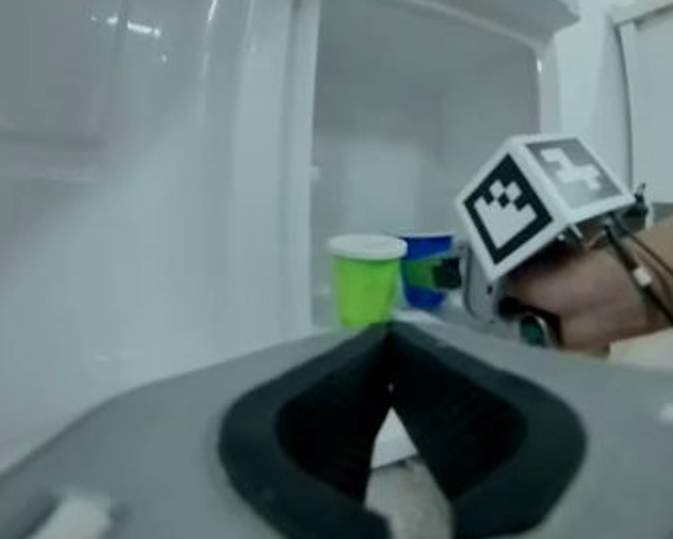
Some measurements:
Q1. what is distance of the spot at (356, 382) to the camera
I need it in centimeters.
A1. 9.7 centimeters

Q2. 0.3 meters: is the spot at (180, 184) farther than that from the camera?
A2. nope

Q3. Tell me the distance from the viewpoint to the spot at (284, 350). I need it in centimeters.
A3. 10.1 centimeters

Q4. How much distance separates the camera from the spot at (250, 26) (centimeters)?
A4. 11.6 centimeters

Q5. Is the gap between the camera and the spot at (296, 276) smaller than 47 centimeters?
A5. yep

